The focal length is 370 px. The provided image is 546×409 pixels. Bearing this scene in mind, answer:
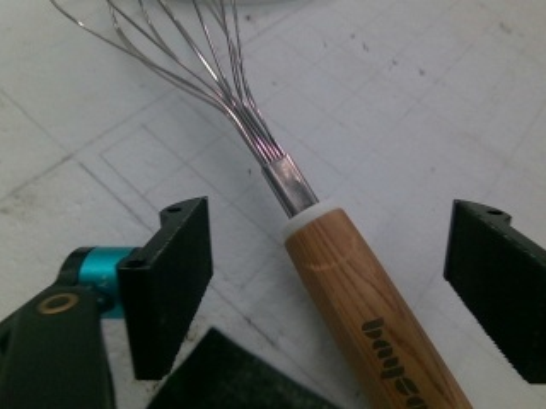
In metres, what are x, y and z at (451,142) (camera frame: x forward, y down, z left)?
(0.161, -0.028, -0.080)

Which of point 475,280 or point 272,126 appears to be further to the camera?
point 272,126

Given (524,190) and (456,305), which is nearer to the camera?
(456,305)

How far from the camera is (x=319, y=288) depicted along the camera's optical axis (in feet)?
0.349

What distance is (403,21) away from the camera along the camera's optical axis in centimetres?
19.7

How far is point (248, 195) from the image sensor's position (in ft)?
0.454

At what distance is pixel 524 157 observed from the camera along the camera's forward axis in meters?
0.162

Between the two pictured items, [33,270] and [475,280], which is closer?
[475,280]

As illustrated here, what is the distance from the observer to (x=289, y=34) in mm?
182

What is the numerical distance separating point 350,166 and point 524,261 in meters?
0.087

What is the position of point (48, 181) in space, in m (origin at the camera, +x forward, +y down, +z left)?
(0.133, -0.008, 0.078)

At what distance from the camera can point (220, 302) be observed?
11.9cm

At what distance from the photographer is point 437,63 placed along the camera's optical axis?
0.605ft

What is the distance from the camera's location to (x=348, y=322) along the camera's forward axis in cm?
10.1

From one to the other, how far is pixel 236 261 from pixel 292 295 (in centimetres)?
2.2

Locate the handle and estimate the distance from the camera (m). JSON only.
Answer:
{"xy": [359, 288], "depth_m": 0.102}

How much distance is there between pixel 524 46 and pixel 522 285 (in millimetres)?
192

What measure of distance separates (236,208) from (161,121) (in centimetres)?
4.9
